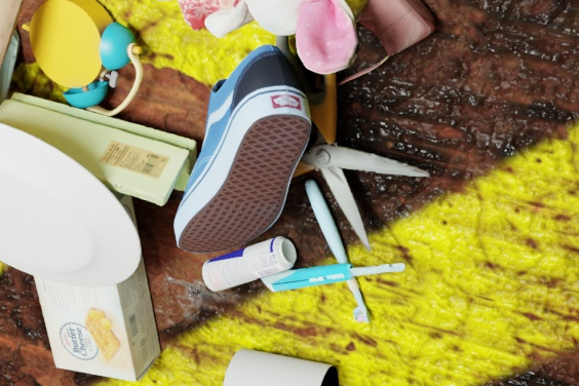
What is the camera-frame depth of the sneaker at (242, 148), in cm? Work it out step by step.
Edges: (273, 45), (212, 253)
True size across the view ≈ 19.0 cm
Size in the image = √((273 − 212)² + (253 − 45)²) = 217 px
Focal length ≈ 940 px
Depth = focal length × true size / size in the image = 940 × 19.0 / 217 = 82.3 cm
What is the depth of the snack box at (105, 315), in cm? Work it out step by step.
Edges: (44, 322), (156, 322)
True size across the view ≈ 11.7 cm
Size in the image = 156 − 44 = 112 px
Depth = focal length × true size / size in the image = 940 × 11.7 / 112 = 98.2 cm
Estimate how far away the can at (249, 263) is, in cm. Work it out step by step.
Edges: (203, 280), (296, 249)
True size across the view ≈ 9.5 cm
Size in the image = √((296 − 203)² + (280 − 249)²) = 98 px
Depth = focal length × true size / size in the image = 940 × 9.5 / 98 = 91.1 cm
